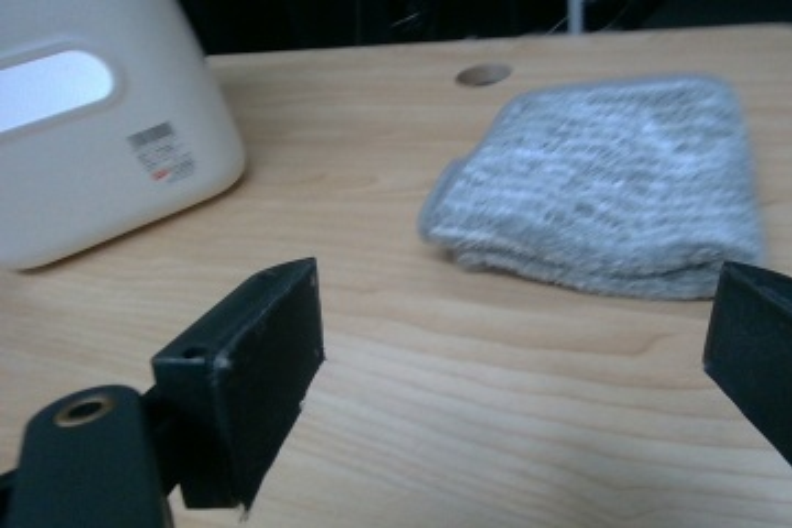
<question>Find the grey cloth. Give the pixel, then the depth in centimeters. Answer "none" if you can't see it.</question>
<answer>(606, 188), 23.5 cm</answer>
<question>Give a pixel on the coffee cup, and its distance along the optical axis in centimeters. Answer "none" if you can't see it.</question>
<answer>none</answer>
